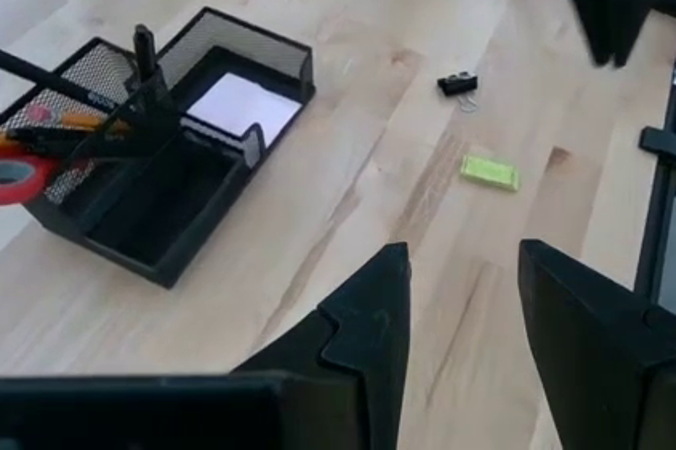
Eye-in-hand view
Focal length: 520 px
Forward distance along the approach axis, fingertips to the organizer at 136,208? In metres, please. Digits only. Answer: 0.243
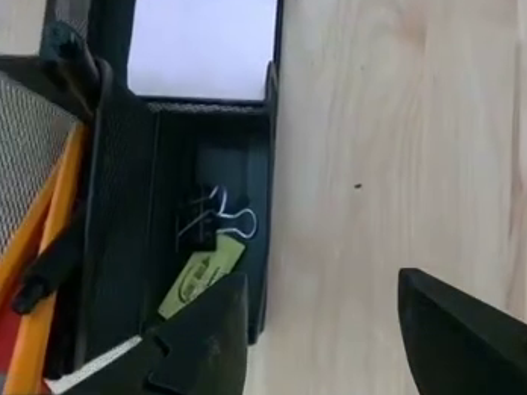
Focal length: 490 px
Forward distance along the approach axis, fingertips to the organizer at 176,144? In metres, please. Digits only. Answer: 0.137
